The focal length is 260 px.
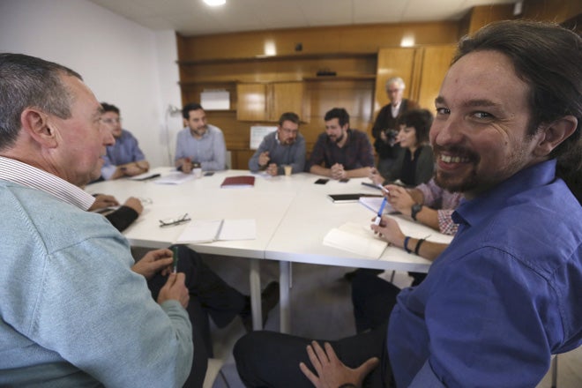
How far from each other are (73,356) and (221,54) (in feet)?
17.4

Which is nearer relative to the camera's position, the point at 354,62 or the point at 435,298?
the point at 435,298

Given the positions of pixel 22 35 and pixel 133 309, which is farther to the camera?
pixel 22 35

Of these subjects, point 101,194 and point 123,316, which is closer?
point 123,316

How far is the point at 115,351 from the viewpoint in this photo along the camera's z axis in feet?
1.69

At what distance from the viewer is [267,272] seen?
7.18 feet

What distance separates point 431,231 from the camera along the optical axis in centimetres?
120

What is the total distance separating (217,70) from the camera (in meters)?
4.88

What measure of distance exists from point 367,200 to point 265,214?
2.07 ft

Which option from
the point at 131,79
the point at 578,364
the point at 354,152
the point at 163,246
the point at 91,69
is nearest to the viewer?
the point at 163,246

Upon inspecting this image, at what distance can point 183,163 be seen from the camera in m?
2.51

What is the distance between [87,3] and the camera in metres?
3.36

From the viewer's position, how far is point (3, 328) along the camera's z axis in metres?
0.46

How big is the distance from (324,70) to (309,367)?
175 inches

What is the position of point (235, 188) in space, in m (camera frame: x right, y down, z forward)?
(-0.43, -0.04, 2.00)

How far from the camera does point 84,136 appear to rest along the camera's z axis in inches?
26.9

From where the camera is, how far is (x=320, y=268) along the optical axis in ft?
7.47

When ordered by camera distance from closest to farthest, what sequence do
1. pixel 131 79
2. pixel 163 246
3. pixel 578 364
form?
pixel 163 246, pixel 578 364, pixel 131 79

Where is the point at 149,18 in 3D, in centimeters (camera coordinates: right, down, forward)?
(-220, -274, 401)

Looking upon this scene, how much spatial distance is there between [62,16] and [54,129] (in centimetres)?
380

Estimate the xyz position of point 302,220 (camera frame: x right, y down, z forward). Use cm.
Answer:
(6, 14, 133)

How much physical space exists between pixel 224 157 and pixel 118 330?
8.42 ft

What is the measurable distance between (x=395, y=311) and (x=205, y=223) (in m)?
0.93
